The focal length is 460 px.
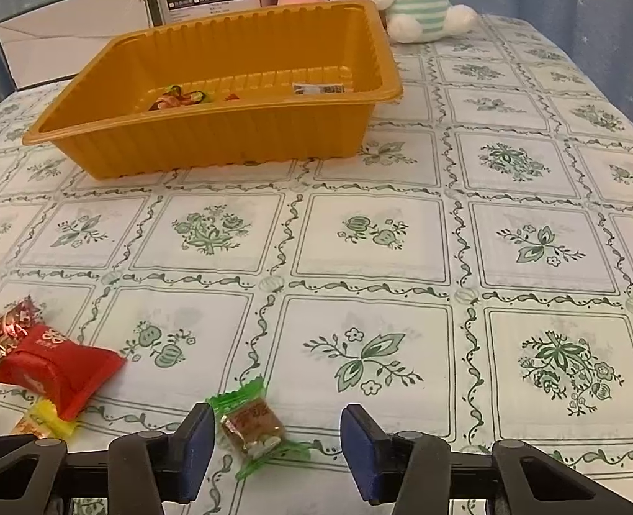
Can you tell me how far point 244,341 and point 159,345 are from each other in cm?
4.4

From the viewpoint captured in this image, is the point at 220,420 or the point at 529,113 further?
the point at 529,113

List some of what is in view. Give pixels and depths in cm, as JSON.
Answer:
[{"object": "white box", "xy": [60, 41], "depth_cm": 53.8}, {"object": "green-wrapped candy", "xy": [255, 426], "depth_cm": 17.0}]

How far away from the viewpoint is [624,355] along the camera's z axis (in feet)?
0.623

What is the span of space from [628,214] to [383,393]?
0.718 ft

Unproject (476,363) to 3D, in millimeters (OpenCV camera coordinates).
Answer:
(73, 46, 197)

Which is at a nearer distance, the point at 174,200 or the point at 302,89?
the point at 174,200

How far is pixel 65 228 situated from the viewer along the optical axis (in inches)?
11.97

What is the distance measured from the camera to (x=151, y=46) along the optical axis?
1.404ft

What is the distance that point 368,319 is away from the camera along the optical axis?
0.728ft

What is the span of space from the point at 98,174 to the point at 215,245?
0.147 m

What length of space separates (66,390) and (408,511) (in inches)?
6.97

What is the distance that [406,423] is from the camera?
18.0 centimetres

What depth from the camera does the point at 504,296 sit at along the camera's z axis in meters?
0.225

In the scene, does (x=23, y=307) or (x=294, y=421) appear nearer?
(x=294, y=421)

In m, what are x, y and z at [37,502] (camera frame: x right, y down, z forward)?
(-0.044, 0.038, 0.056)

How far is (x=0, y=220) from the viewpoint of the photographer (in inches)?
12.82

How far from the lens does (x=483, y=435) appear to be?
0.563ft
